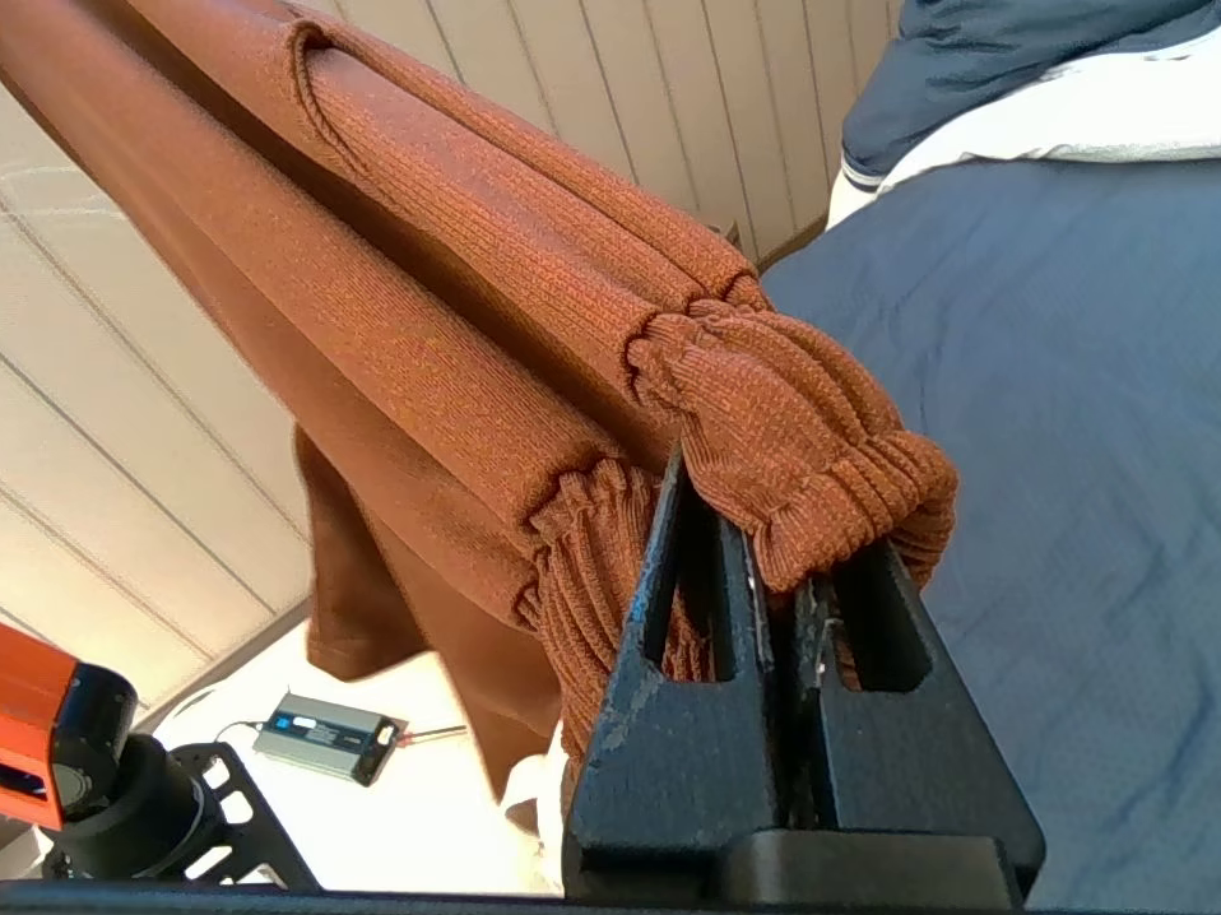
Input: In the real world, how wide is the small grey box?
Output: About 0.11 meters
